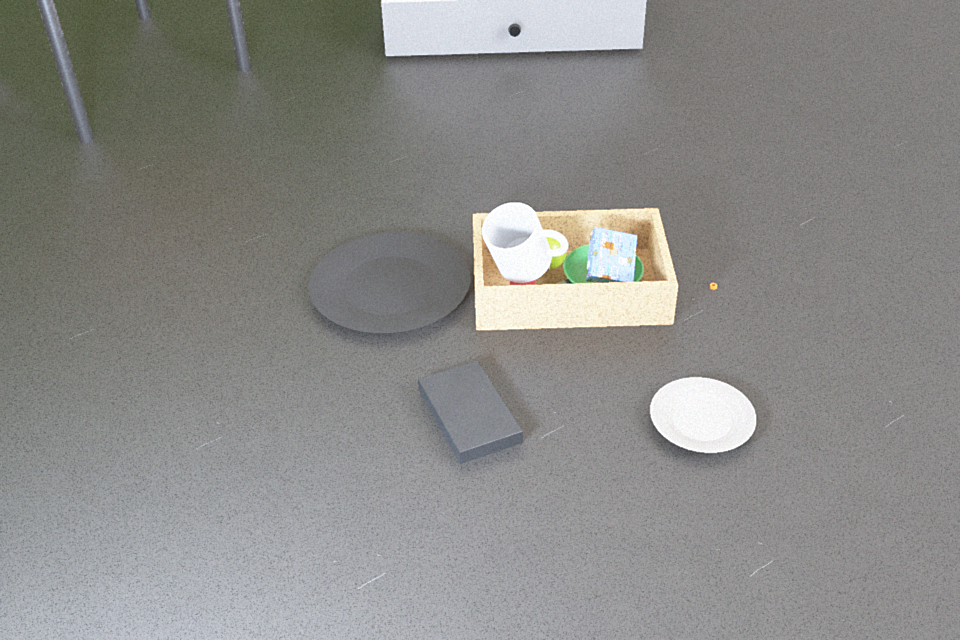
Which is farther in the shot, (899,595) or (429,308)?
(429,308)

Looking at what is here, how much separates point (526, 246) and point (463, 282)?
0.557 feet

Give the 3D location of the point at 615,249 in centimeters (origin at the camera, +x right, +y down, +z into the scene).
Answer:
(20.9, -10.9, 166.4)

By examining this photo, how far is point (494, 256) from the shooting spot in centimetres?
161.3

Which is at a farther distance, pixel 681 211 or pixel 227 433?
pixel 681 211

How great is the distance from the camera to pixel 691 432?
4.812ft

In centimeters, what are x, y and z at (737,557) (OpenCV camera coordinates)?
(31.4, 29.0, 131.4)

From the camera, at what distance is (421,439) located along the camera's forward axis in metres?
1.472

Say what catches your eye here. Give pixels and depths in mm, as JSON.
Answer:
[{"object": "mug", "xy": [513, 233], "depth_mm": 1674}, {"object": "box", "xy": [611, 256], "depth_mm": 1659}]

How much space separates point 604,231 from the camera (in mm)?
1670

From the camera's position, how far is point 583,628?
124.3 centimetres

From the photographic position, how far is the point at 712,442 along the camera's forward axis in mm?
1447

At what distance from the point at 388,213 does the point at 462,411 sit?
0.526 metres

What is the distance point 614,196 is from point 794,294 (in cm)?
37.8

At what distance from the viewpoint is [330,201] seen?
1.911m

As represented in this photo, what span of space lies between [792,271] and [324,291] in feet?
2.460

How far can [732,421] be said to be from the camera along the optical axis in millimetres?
1480

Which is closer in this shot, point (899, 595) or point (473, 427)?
point (899, 595)
